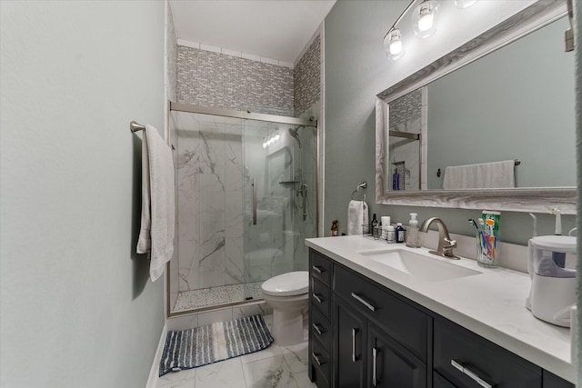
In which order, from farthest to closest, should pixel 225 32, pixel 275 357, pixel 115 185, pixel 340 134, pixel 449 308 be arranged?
pixel 225 32
pixel 340 134
pixel 275 357
pixel 115 185
pixel 449 308

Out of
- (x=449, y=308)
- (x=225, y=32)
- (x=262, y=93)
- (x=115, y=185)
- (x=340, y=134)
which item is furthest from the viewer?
(x=262, y=93)

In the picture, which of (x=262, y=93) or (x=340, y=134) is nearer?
(x=340, y=134)

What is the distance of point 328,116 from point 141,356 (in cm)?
214

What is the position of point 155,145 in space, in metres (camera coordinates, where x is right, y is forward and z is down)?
(-0.64, 1.09, -0.23)

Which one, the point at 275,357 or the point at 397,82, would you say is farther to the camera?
the point at 275,357

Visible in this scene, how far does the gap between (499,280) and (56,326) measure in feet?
4.01

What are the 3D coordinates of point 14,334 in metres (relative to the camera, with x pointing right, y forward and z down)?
(-0.47, 0.39, 0.24)

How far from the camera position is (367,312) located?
88 cm

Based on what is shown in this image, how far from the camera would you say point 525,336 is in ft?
1.50

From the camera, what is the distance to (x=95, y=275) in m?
0.69

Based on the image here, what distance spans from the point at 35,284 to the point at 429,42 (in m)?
1.72

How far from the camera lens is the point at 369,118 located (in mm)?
1631

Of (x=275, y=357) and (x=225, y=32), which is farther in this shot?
(x=225, y=32)

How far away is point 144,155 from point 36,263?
705mm

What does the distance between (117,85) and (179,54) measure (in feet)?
6.60

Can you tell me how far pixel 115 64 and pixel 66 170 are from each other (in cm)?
52

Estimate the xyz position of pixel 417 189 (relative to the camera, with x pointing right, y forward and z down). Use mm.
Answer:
(696, 1270, -25)

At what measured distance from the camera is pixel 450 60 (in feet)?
3.55

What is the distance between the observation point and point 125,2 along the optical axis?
0.95 metres

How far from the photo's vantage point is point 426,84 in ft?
4.00

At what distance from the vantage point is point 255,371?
1523 millimetres

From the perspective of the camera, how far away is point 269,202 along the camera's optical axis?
2361mm
